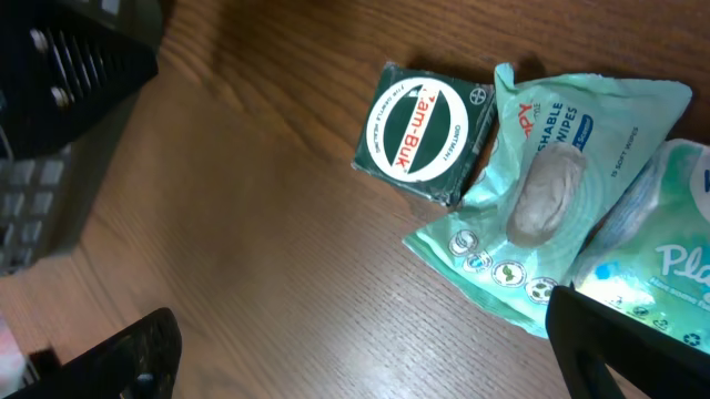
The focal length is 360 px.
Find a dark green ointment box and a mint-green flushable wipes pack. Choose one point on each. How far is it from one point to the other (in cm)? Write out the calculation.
Dark green ointment box: pixel (433, 110), depth ~ 18.8 cm
Mint-green flushable wipes pack: pixel (588, 122), depth ~ 14.6 cm
Difference across the image ~ 5.6 cm
Depth difference = 18.8 - 14.6 = 4.2 cm
Distance = sqrt(difference across the image**2 + depth difference**2) = sqrt(5.6**2 + 4.2**2) = 7.0 cm
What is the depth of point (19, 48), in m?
0.13
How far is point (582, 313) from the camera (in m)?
0.08
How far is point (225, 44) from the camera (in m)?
0.30
